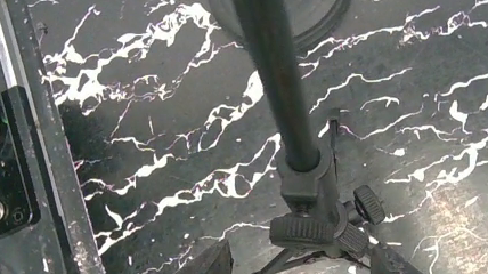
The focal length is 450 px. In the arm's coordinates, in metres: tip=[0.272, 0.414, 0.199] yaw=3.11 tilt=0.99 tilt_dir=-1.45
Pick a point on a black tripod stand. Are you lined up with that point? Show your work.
Black tripod stand: at (322, 226)
Where the gripper would land if it went straight down: (301, 253)
Offset right in the image: about 0.007 m
Offset up in the image: about 0.009 m
Image right, in the arm's axes = (cos(yaw), sin(yaw)) = (cos(3.11), sin(3.11)) = (-1.000, 0.032)
Image up, in the arm's axes = (-sin(yaw), cos(yaw)) = (-0.032, -1.000)
Move = offset right * image right + offset up * image up = 0.007 * (-1.000, 0.032) + 0.009 * (-0.032, -1.000) = (-0.007, -0.009) m
New position = tip + move = (0.272, 0.414) + (-0.007, -0.009) = (0.265, 0.405) m
Length of the move = sqrt((-0.007)^2 + (-0.009)^2) = 0.011 m
Lined up (within 0.02 m)? 0.011 < 0.02, so yes
